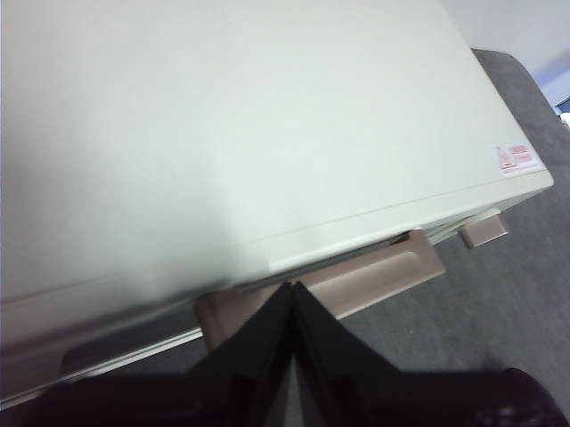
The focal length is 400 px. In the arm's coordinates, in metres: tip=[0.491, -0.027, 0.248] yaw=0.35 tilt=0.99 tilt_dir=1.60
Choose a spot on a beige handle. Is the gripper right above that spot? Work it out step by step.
Beige handle: pixel (349, 285)
Where the gripper would land: (268, 329)
Offset right in the image ≈ 0.046 m
Offset up in the image ≈ 0.030 m
Image right, in the arm's axes = (cos(yaw), sin(yaw)) = (cos(0.35), sin(0.35)) = (0.939, 0.343)
Image up, in the arm's axes = (-sin(yaw), cos(yaw)) = (-0.343, 0.939)
Move = offset right × image right + offset up × image up = 0.046 × (0.939, 0.343) + 0.030 × (-0.343, 0.939) = (0.033, 0.044) m
New position = tip + move = (0.491, -0.027) + (0.033, 0.044) = (0.524, 0.017) m
Distance to move = √(0.033² + 0.044²) = 0.055 m
Lined up (within 0.02 m)? 0.055 ≥ 0.02, so no
